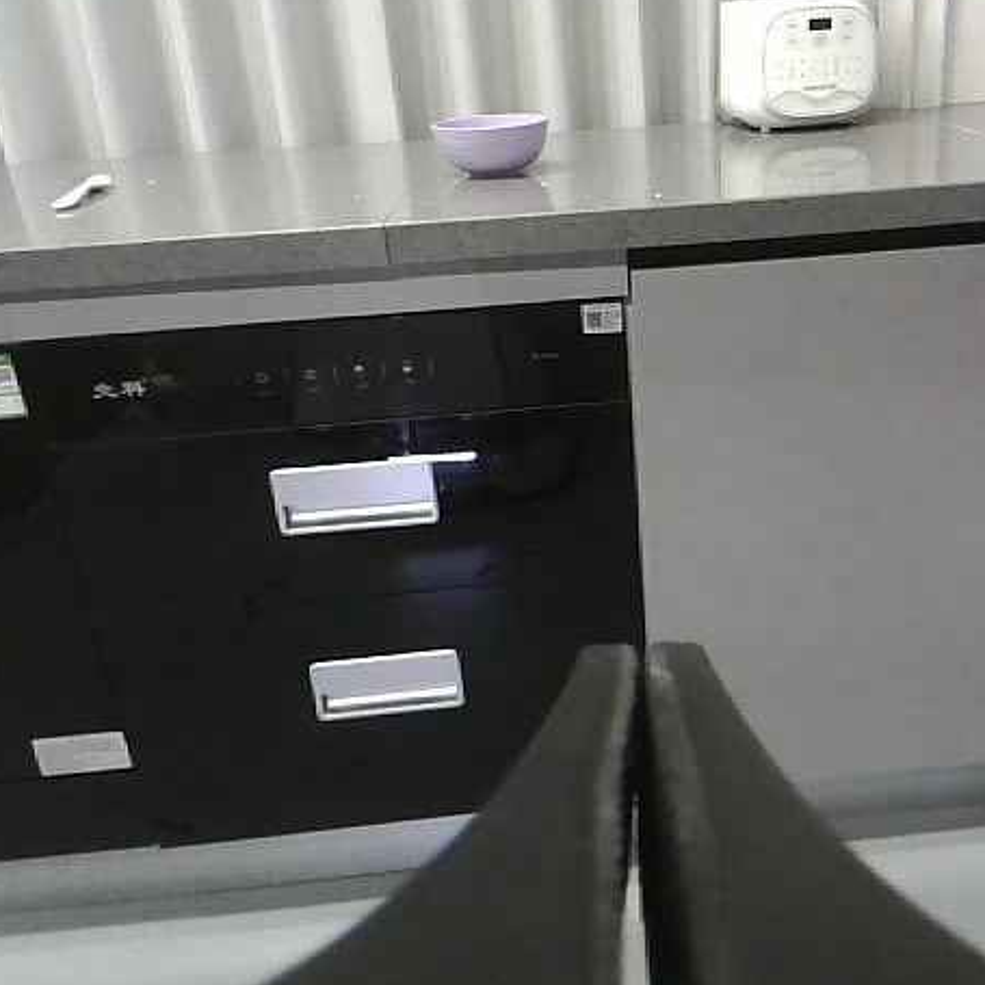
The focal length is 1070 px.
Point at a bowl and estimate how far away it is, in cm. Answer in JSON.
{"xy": [488, 143], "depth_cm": 118.3}
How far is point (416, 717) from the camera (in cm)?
124.3
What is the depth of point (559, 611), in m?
1.205
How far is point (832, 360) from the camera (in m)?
1.090
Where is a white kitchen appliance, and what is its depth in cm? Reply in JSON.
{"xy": [797, 29], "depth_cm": 134.6}
